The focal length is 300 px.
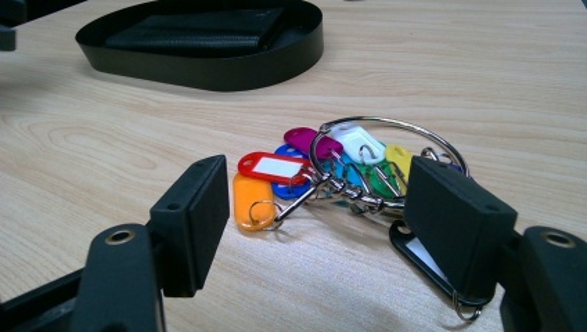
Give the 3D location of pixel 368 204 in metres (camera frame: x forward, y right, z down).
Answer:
(0.135, 0.034, 0.017)

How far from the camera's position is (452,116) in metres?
0.203

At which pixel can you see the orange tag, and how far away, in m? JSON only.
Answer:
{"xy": [248, 201], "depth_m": 0.161}

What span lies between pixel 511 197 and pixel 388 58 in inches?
6.64

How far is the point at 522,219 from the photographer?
14.2cm

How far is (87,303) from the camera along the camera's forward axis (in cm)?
4.9

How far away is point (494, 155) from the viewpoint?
173mm

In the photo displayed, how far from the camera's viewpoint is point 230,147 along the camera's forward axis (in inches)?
8.09

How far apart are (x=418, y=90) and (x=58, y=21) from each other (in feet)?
1.866

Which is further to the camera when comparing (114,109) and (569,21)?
(569,21)

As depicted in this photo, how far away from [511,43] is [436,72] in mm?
90

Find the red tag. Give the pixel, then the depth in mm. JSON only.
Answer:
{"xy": [274, 168], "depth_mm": 174}

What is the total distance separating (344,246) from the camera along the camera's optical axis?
0.142 m

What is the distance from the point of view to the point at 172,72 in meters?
0.272

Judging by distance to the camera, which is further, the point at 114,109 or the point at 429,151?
the point at 114,109

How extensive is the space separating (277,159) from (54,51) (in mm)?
390

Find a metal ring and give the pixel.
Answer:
(395, 121)

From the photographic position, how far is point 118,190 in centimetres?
18.6

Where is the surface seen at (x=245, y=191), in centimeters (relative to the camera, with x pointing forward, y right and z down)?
(16.7, -2.6, 1.4)

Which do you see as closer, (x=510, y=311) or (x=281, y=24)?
(x=510, y=311)
